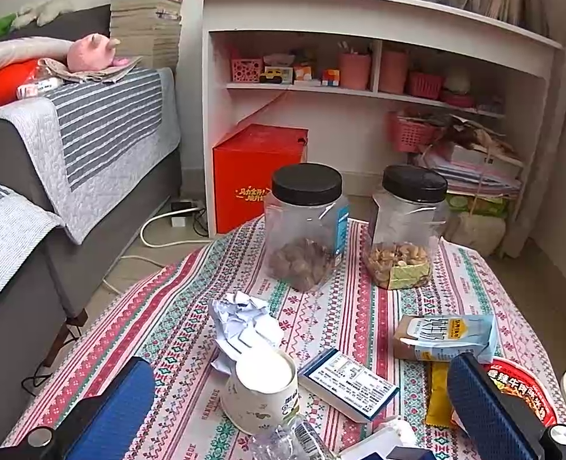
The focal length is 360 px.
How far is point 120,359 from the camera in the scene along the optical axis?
0.383m

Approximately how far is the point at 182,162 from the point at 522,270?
130.4 cm

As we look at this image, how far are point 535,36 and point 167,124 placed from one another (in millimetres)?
1147

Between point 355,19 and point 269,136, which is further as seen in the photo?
point 269,136

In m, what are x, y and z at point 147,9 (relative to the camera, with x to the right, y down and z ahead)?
(-0.423, -0.688, 0.911)

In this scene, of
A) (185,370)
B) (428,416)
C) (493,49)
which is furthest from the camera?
(493,49)

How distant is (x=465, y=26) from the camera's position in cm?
75.1

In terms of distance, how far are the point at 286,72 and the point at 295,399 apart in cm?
106.2

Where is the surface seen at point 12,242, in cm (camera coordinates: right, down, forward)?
(-44.4, 1.0, 47.2)

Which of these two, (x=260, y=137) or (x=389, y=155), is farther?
(x=389, y=155)

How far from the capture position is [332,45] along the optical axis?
1122 mm

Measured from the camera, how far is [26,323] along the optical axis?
0.552m

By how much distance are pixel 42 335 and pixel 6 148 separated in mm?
378

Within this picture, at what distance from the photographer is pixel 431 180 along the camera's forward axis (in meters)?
0.466

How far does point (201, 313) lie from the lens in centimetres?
46.3

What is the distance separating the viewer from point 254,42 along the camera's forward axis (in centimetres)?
113.3

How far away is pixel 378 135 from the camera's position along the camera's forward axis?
4.348 feet

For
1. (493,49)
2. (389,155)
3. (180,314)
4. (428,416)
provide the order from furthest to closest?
(389,155)
(493,49)
(180,314)
(428,416)

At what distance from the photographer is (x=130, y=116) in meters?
0.890

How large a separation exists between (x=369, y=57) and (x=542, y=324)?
965 mm

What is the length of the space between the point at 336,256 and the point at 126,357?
12.49 inches

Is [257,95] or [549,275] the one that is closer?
[549,275]

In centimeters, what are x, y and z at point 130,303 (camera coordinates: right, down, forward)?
(-21.6, 10.1, 47.3)
